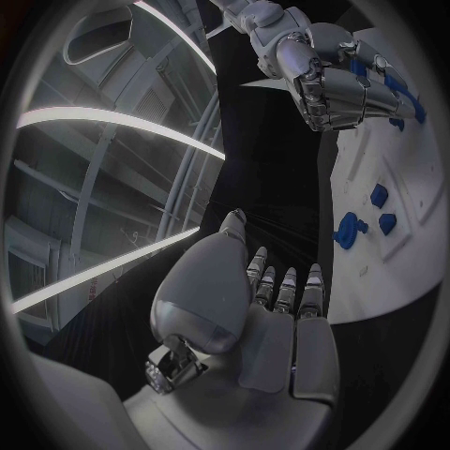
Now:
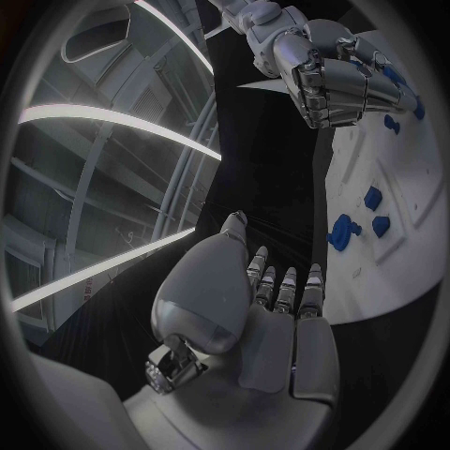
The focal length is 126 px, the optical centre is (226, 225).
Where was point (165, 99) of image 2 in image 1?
[168, 100]
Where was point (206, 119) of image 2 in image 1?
[209, 119]
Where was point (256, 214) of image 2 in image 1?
[260, 213]
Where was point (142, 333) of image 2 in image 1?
[146, 332]
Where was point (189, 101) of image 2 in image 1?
[192, 101]
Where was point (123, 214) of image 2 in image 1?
[127, 214]
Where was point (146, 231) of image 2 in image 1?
[151, 230]
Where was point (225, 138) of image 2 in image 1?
[229, 137]
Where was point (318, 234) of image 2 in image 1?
[323, 233]
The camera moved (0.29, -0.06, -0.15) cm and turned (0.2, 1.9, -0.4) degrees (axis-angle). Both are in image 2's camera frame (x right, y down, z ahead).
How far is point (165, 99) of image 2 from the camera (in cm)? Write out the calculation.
Same point in image 1: (168, 100)
Lens distortion: too large to triangulate
Depth by eye ≈ 202.3 cm
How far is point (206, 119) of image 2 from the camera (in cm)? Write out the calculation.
Same point in image 1: (209, 119)
Lens distortion: too large to triangulate
Depth by eye ≈ 237.3 cm
